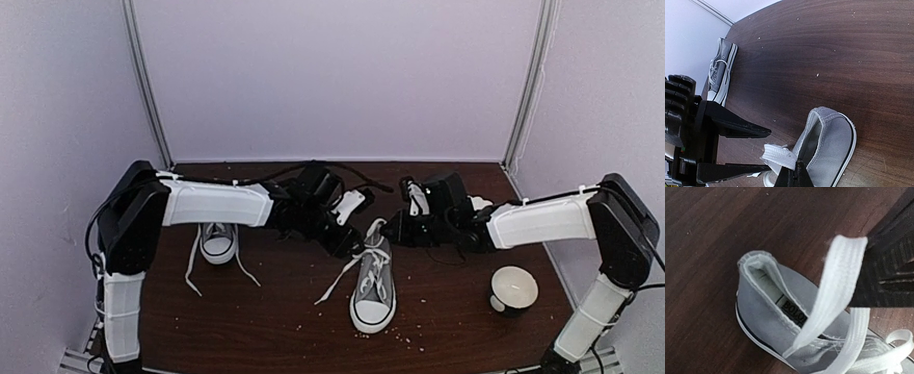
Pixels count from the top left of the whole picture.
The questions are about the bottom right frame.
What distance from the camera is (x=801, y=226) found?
0.676 feet

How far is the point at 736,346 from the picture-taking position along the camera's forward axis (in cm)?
15.5

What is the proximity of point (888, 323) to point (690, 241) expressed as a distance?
0.219 metres

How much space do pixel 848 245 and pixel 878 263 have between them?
13 mm

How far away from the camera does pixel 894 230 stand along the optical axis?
0.059 metres

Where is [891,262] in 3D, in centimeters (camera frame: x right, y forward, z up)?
(3.4, 6.1, 0.6)

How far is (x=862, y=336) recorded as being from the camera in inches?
3.38

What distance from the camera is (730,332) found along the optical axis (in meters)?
0.158

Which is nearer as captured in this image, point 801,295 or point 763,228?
point 801,295

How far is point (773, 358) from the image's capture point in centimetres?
15.6

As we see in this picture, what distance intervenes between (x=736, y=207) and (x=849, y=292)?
0.181 meters

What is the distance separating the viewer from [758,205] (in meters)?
0.207

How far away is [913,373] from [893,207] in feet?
0.438

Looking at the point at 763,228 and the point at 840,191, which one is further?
the point at 840,191

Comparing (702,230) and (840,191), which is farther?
(840,191)

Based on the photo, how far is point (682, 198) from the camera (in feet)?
0.644

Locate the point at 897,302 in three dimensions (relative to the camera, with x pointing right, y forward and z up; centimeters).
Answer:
(4.3, 6.9, -0.8)

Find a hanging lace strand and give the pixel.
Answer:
(846,339)
